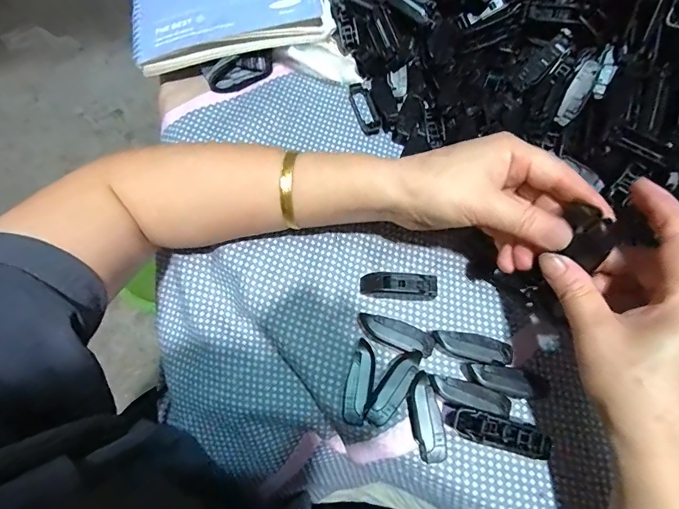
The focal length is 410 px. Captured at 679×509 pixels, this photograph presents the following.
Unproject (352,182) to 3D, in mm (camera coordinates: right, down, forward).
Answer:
(8, -46, 258)

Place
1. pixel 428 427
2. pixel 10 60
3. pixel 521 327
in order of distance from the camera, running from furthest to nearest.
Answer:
pixel 10 60 > pixel 521 327 > pixel 428 427

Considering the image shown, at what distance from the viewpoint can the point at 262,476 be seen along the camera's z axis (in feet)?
1.149

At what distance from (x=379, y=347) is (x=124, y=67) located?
185.9cm

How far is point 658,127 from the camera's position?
0.289 m

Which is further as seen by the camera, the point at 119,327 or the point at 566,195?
the point at 119,327

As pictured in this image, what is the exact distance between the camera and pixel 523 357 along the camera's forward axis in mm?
295

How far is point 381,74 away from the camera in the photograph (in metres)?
0.368

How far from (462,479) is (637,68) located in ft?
1.032

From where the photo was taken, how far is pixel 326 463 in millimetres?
372

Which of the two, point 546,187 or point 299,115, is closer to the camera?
point 546,187

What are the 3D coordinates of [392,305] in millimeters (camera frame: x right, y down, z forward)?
(40, 39, 308)

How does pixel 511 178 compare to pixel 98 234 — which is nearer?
pixel 511 178

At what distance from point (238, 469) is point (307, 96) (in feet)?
1.104

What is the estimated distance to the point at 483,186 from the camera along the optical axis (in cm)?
23.2

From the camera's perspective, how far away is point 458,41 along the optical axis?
0.334m

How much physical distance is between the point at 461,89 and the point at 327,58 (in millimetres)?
129

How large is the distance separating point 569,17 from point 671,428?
11.73 inches

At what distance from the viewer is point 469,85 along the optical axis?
34.0 centimetres

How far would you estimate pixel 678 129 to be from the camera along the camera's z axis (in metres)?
0.283

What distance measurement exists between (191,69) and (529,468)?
0.421 meters

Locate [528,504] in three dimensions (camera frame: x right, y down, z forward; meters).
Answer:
(0.121, 0.160, 0.261)

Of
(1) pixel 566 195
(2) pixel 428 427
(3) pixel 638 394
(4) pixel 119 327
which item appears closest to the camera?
(3) pixel 638 394
